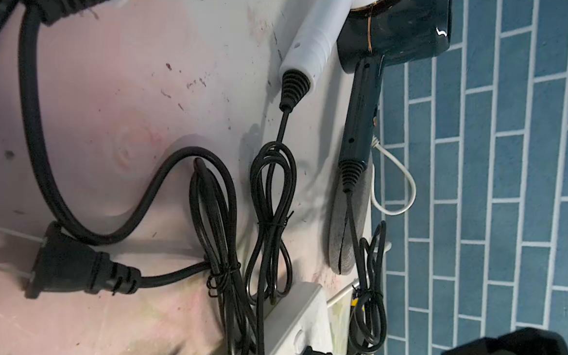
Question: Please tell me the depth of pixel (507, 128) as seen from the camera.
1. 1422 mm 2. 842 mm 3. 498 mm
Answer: 3

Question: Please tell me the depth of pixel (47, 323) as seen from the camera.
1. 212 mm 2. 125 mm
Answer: 2

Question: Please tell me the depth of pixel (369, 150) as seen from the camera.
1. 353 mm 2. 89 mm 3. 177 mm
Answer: 1

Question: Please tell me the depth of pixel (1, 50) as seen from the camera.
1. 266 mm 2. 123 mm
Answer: 2

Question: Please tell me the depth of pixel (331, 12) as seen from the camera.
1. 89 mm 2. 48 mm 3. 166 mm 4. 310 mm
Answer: 4

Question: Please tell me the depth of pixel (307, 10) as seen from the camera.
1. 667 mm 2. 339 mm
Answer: 2

